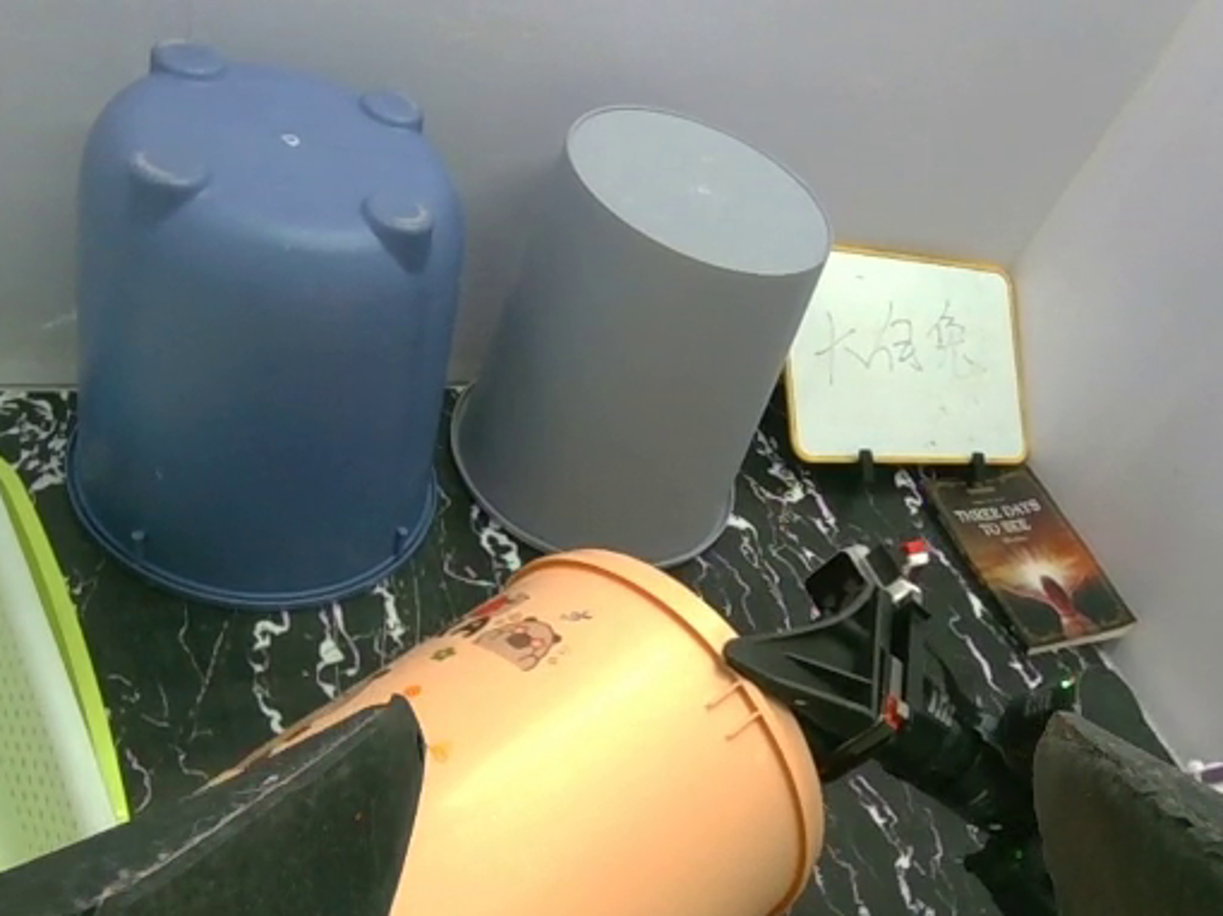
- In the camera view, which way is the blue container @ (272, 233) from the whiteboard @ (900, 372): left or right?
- left
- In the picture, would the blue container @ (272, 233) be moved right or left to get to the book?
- right
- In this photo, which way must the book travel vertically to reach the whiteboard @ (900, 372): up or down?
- up
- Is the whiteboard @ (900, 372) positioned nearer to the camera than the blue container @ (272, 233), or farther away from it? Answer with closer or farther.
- farther
